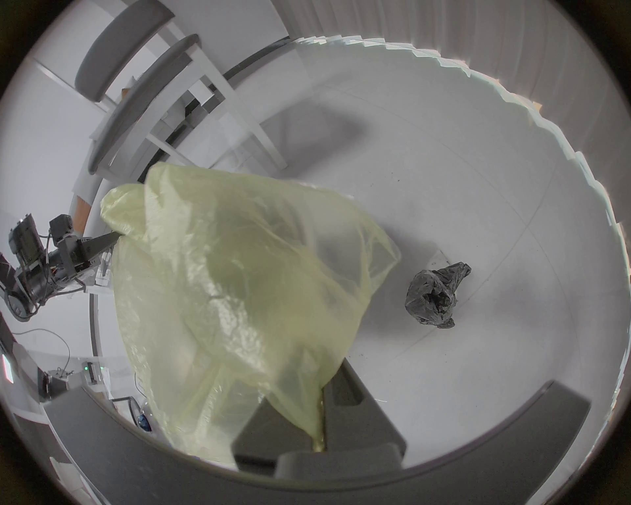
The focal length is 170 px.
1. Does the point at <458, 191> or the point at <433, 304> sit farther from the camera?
The point at <458, 191> sits farther back.
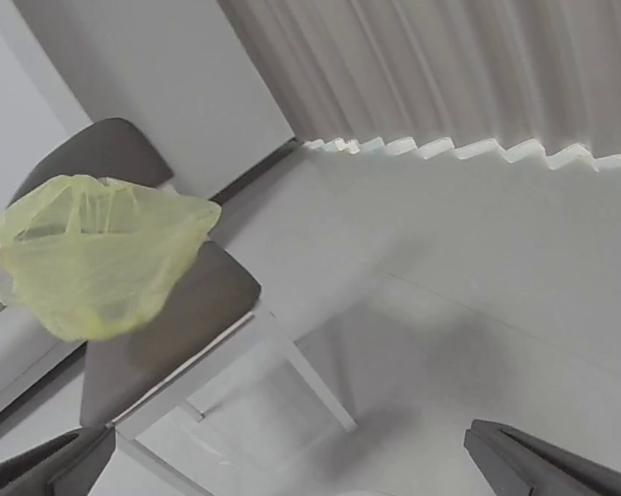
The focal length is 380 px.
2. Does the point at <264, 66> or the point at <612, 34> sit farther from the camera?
The point at <264, 66> sits farther back.
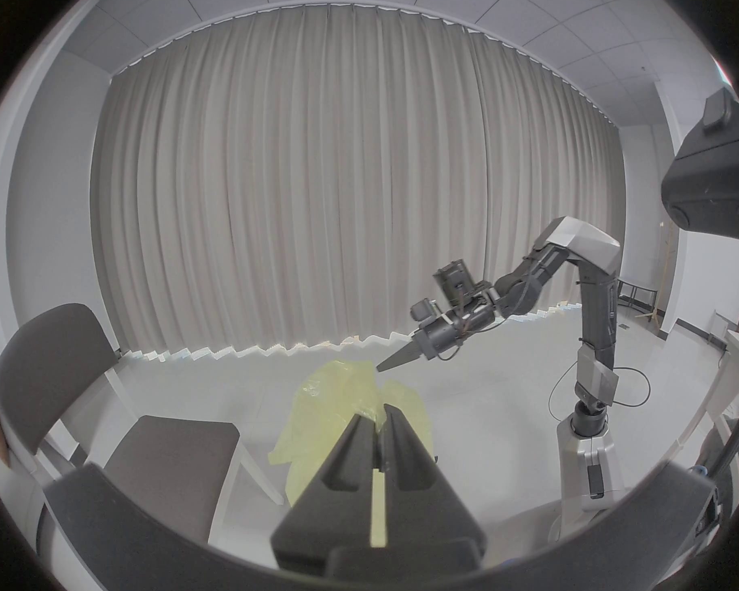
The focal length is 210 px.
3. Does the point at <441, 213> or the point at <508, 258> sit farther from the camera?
The point at <508, 258> sits farther back.
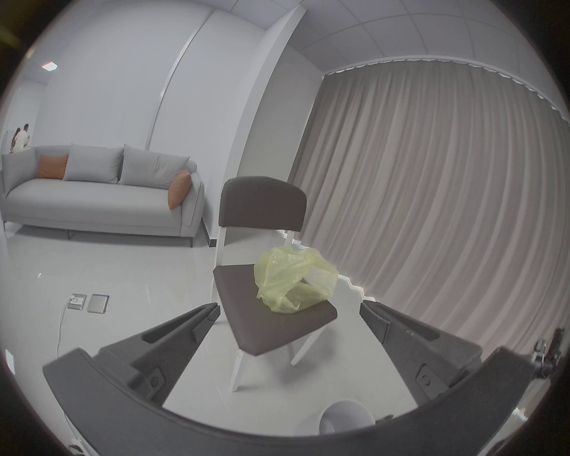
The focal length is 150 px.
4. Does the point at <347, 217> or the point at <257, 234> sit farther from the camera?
The point at <257, 234> sits farther back.
